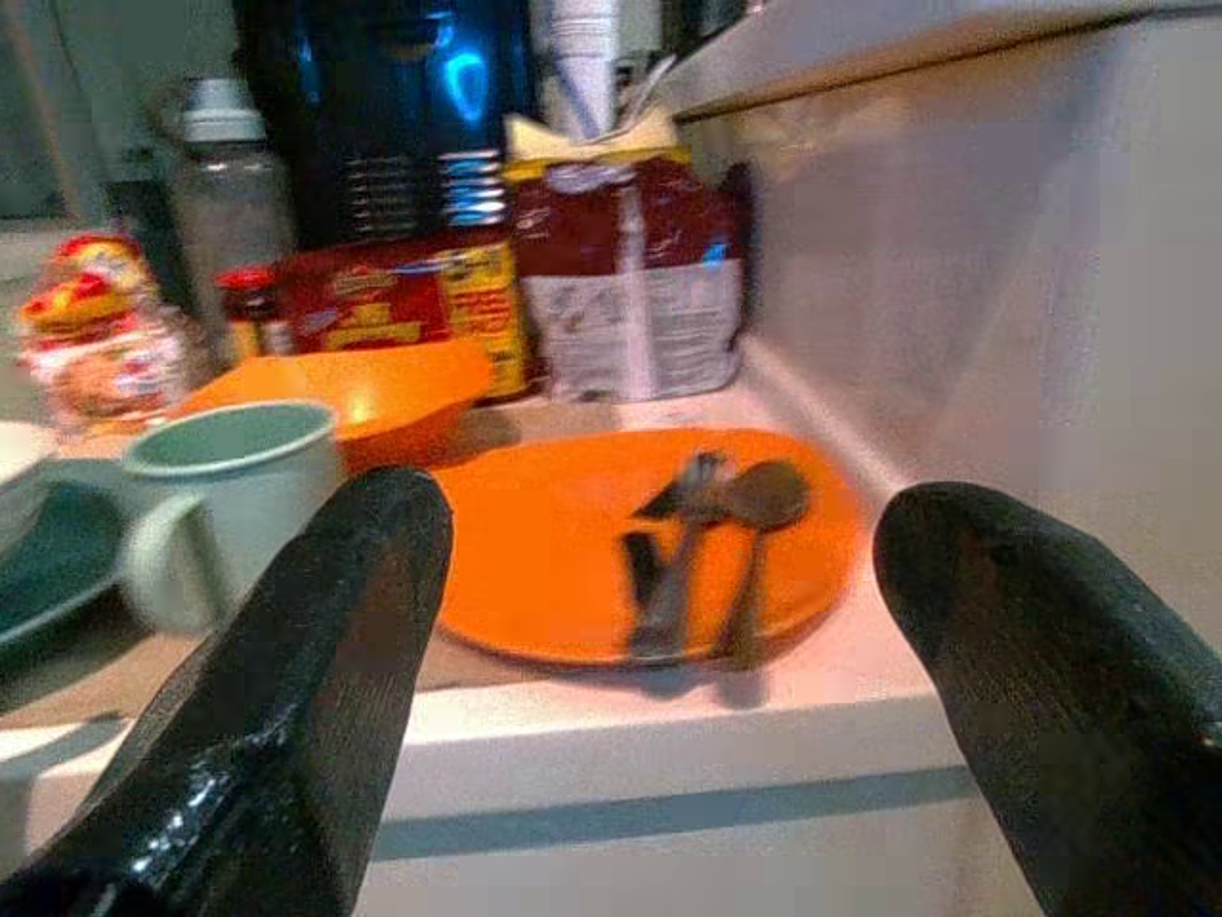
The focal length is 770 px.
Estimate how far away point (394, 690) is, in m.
0.08
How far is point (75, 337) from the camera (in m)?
0.54
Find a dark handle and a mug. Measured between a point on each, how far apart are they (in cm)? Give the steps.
Dark handle: at (239, 797), depth: about 5.3 cm
Mug: at (214, 488), depth: about 27.3 cm
Offset in the image plane: about 11.5 cm
Depth offset = 27.3 - 5.3 = 22.0 cm
Total distance = sqrt(offset in the image plane^2 + depth offset^2) = sqrt(11.5^2 + 22.0^2) = 24.8 cm
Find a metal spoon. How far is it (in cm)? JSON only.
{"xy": [766, 497], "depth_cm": 35.9}
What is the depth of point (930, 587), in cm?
9.1
